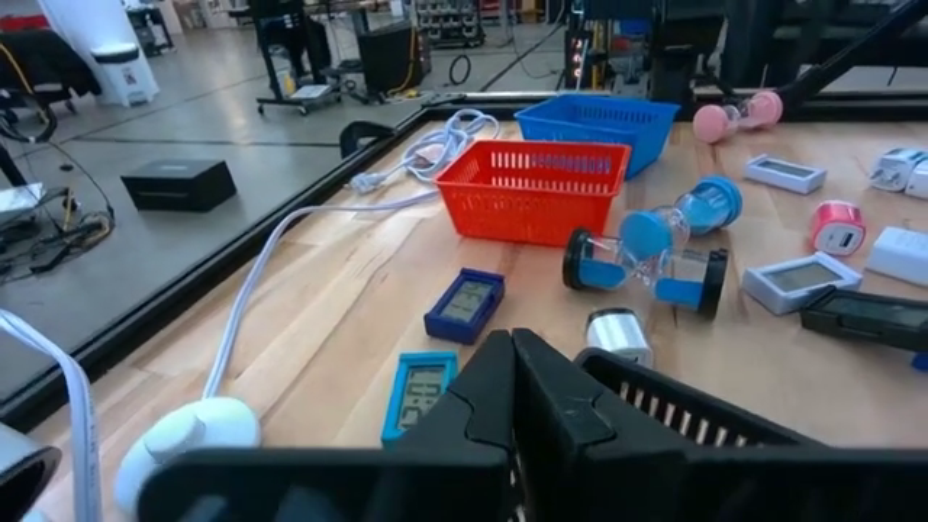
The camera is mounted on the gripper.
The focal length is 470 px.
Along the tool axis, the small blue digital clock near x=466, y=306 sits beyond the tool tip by 19.7 cm.
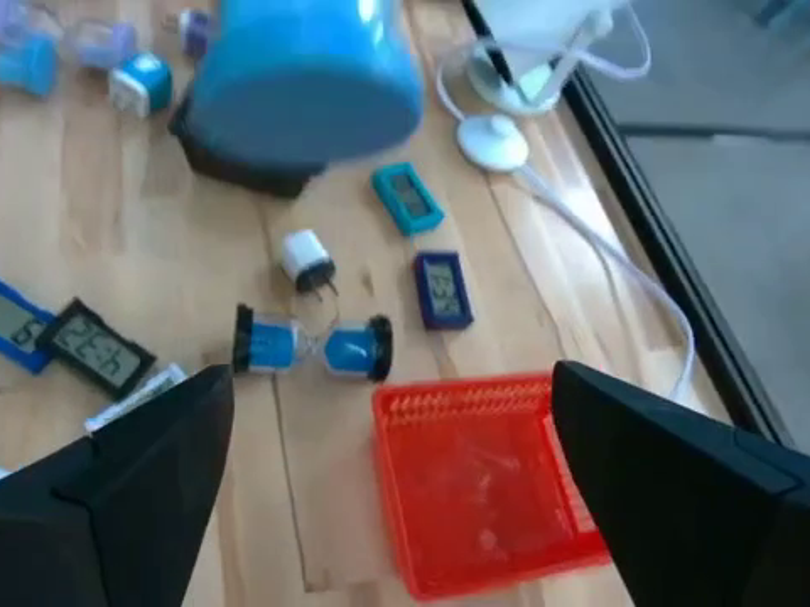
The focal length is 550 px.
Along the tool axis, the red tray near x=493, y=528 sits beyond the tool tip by 17.9 cm.
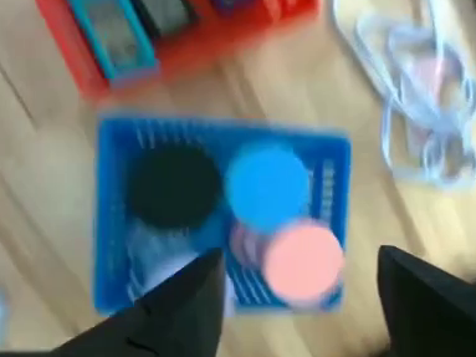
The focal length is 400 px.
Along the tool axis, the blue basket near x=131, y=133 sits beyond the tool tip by 13.2 cm.
